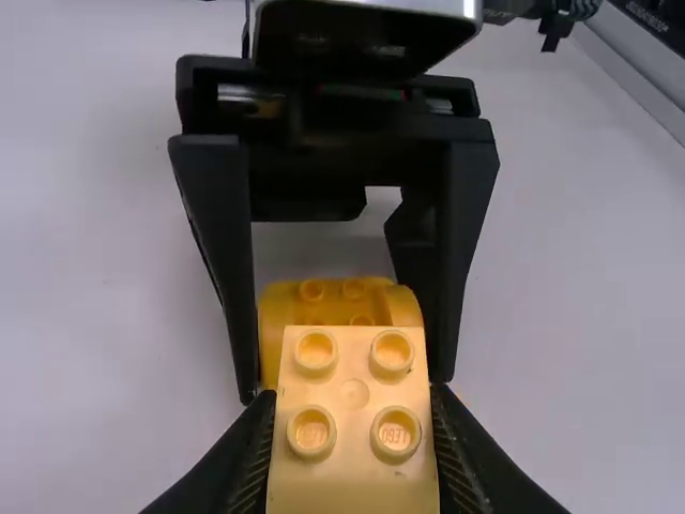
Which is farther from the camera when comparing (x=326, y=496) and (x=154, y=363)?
(x=154, y=363)

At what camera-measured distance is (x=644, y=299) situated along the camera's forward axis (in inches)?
8.01

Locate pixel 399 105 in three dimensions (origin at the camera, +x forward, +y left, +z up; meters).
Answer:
(0.134, -0.015, 0.050)

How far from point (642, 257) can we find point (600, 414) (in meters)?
0.104

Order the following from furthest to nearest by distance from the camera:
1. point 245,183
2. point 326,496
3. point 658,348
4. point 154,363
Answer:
point 658,348, point 154,363, point 245,183, point 326,496

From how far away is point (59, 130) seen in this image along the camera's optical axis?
0.232 metres

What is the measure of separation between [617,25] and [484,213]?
0.347 m

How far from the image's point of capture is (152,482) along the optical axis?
0.426 ft

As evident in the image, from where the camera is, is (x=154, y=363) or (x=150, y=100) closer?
(x=154, y=363)

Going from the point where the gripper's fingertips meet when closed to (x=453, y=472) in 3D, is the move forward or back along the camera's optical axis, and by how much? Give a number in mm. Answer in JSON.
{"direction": "back", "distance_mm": 25}

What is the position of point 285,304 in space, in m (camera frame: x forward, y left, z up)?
(0.143, 0.023, -0.015)

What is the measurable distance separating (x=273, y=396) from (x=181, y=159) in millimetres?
70

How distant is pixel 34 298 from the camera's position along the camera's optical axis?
0.542 ft

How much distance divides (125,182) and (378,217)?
0.428ft

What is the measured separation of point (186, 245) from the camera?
19.1 centimetres

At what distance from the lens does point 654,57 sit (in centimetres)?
32.8

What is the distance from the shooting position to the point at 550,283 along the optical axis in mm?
203

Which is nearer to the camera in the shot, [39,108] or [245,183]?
[245,183]

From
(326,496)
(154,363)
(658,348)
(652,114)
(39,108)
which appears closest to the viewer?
(326,496)

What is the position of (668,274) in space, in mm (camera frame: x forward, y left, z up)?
(216, -166, -7)

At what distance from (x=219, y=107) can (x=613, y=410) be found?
0.183 m

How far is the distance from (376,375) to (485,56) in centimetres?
35.4

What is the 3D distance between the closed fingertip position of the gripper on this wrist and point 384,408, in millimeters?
15

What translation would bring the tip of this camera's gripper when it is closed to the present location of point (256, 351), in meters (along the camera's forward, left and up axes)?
(0.033, 0.030, 0.007)

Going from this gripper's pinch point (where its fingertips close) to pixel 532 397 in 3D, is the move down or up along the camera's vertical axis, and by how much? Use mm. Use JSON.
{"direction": "down", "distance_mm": 19}

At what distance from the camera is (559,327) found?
0.187 metres

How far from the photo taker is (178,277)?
179mm
